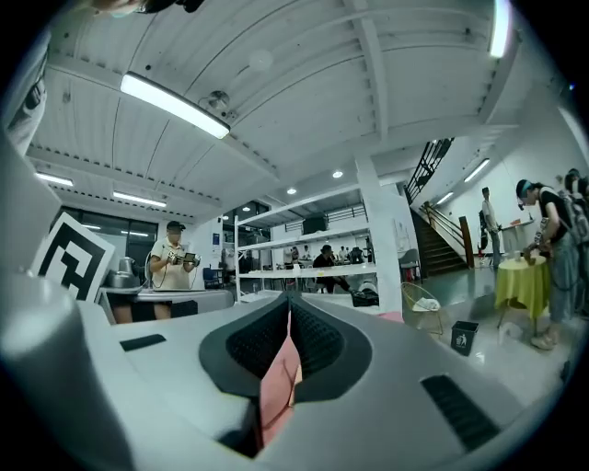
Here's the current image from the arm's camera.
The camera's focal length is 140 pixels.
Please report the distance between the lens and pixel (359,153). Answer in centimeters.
177
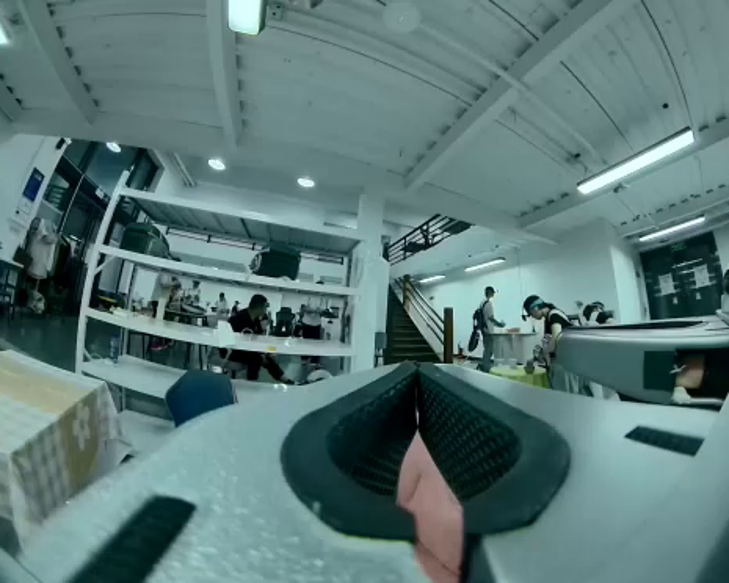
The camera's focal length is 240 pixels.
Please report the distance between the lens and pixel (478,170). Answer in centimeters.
209
